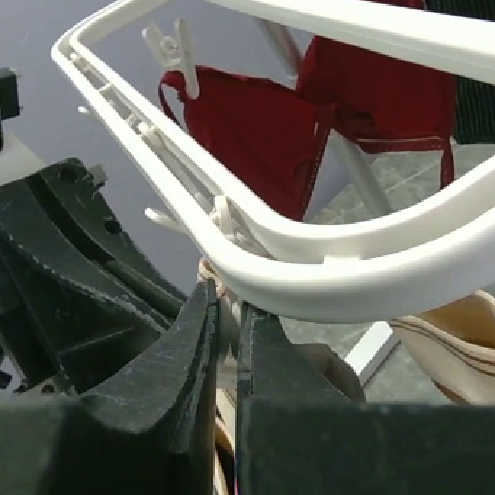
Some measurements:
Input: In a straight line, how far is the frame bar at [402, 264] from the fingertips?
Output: 2.3 inches.
